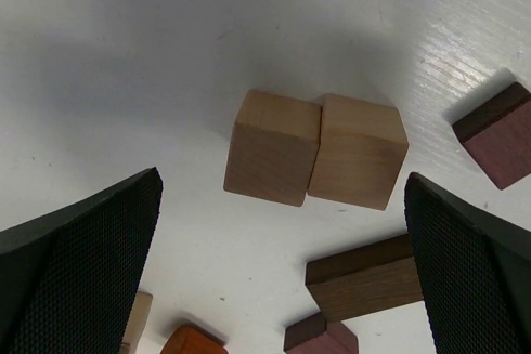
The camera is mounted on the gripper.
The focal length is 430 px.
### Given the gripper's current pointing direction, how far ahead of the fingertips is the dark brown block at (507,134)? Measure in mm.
18 millimetres

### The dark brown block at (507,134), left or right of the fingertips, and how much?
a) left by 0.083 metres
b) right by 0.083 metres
b) right by 0.083 metres

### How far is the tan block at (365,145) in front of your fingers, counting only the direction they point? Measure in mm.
8 millimetres

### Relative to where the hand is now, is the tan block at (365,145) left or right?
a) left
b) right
b) right

